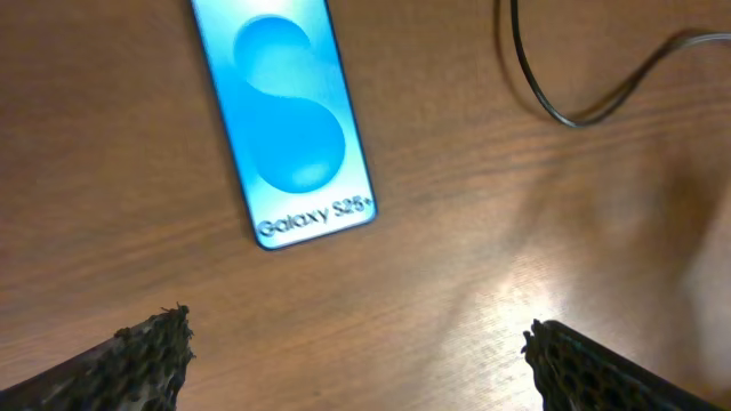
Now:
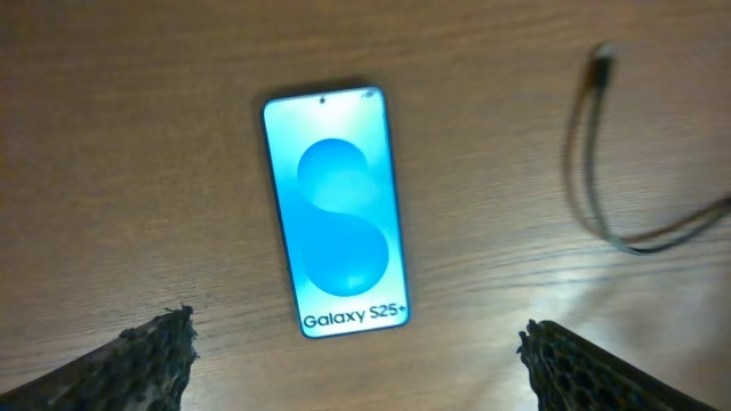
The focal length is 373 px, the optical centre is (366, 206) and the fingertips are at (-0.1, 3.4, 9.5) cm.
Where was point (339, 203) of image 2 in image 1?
[284, 86]
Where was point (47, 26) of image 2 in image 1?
out of view
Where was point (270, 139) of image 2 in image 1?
[199, 19]
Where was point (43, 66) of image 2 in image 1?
out of view
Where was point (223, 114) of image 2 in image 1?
out of view
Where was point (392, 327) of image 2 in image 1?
[359, 225]
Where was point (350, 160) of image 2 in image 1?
[289, 38]
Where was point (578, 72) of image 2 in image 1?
out of view
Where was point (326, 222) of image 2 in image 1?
[272, 108]
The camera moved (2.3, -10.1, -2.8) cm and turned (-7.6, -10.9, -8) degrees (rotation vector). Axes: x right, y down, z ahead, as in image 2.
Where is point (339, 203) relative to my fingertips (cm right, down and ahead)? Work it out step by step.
Same point in image 1: (284, 86)
Lens distortion: small
Without the rotation = (284, 86) rotated by (7.6, 10.9, 8) degrees = (375, 26)
Disparity in y = 26 - 203 = -177 px
Pixels from centre = 26 - 206 = -180 px
Depth = (focal length * move down - pixels from centre * move ahead) / disparity = (373 * (-10.1) - (-180) * (-2.8)) / (-177) = (-3767.3 - 504) / (-177) = -4271.3 / (-177) = 24.1 cm
Right of the camera = (x - centre x) * depth / focal length = (339 - 366) * 24.1 / 373 = -1.7 cm
Down from the camera = (y - centre y) * depth / focal length = (203 - 206) * 24.1 / 373 = -0.2 cm
From the fingertips = (right, down, depth) - fingertips = (-1.7, -0.2, 24.1) - (-0.1, 3.4, 9.5) = (-1.6, -3.6, 14.6) cm
Would the fingertips close on that exact spot? no
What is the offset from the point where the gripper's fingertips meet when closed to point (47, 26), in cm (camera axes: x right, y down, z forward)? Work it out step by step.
Same point in image 1: out of view, so can't triangulate
Depth by eye ~ 22.0 cm
Right of the camera ~ -19.1 cm
Down from the camera ~ -10.7 cm
From the fingertips = (right, down, depth) - fingertips = (-19.1, -10.7, 22.0) - (-0.1, 3.4, 9.5) = (-19.0, -14.1, 12.5) cm
Would the fingertips close on that exact spot? no
